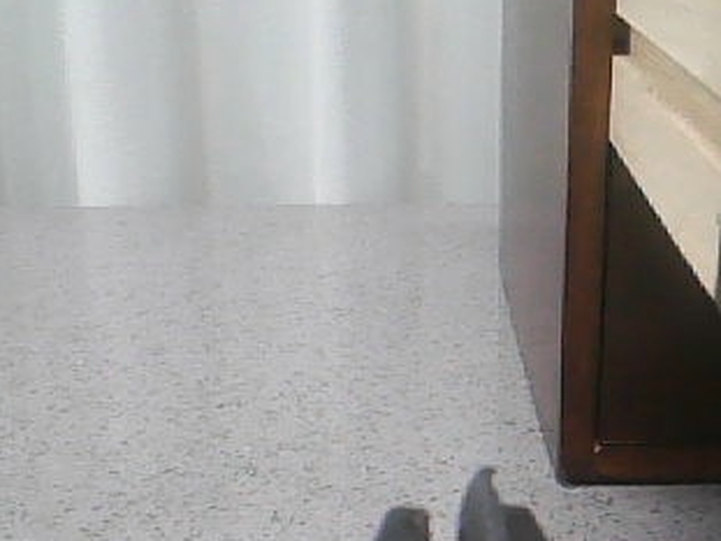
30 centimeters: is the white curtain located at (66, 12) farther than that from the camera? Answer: yes
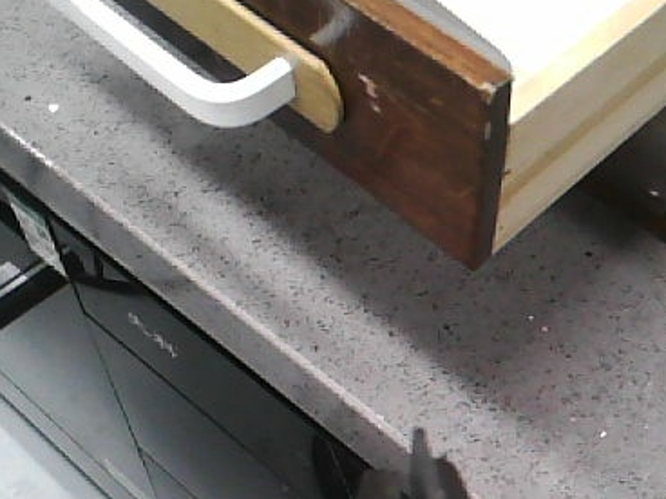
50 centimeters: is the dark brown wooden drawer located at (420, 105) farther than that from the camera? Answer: no
